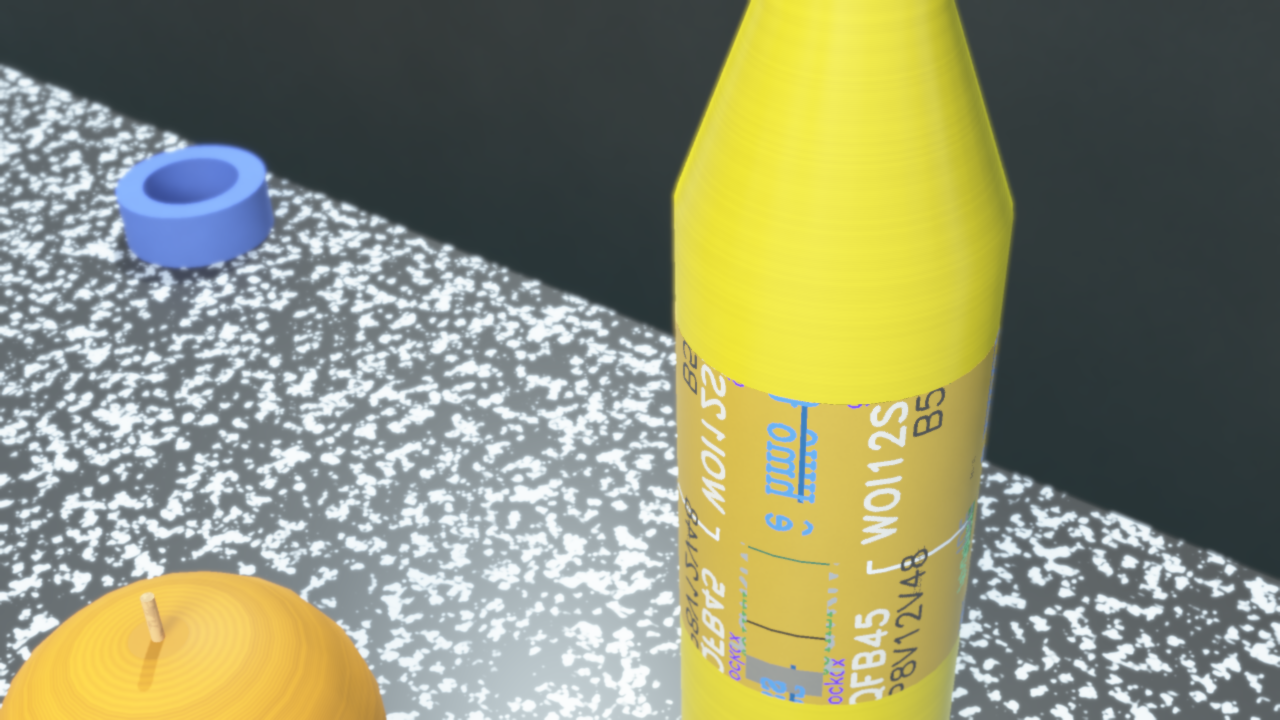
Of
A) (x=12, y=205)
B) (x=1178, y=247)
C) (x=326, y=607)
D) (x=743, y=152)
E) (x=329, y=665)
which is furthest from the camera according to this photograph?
(x=1178, y=247)

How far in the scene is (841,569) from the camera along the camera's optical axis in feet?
0.97

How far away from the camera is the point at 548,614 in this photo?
39.7 cm

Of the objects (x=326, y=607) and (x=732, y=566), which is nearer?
(x=732, y=566)

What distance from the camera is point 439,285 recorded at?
0.52 meters

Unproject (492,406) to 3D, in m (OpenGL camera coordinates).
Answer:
(-0.043, -0.014, -0.467)

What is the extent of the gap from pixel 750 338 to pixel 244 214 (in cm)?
30.4

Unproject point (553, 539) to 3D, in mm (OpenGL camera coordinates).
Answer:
(-23, -47, -420)

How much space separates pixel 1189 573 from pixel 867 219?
19.3cm

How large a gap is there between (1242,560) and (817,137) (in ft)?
1.99

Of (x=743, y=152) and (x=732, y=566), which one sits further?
(x=732, y=566)

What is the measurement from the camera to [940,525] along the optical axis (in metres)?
0.30

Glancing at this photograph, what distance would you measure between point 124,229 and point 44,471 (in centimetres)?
12.1

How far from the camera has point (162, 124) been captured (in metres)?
1.18

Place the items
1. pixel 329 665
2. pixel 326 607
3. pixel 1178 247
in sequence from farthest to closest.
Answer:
1. pixel 1178 247
2. pixel 326 607
3. pixel 329 665

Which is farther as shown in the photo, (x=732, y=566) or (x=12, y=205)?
(x=12, y=205)

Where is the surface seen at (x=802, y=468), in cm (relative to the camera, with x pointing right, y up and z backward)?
(2.9, -1.9, -28.4)

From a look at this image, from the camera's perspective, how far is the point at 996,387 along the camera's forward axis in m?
0.82

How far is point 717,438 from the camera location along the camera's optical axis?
292mm

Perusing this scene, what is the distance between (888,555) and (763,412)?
40mm

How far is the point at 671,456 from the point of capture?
17.57 inches

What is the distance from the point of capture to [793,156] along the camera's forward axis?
0.26 metres

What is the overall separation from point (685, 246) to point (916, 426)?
2.01 inches
